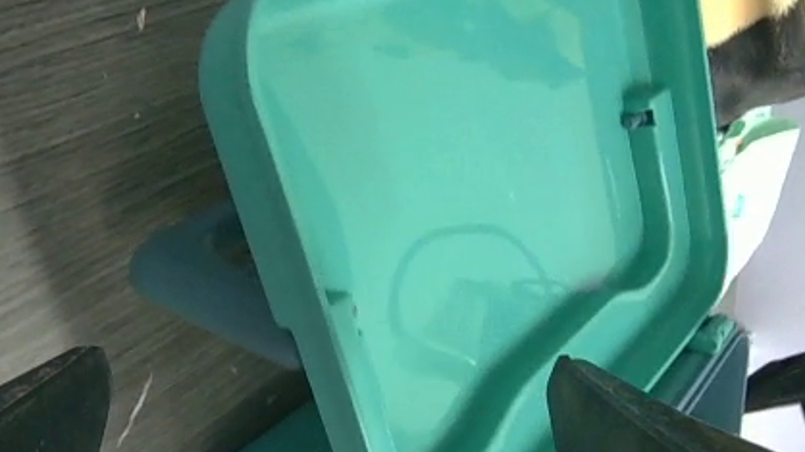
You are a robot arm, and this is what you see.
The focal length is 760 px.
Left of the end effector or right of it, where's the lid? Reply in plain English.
Right!
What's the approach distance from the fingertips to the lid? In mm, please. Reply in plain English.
That'd be 94 mm.
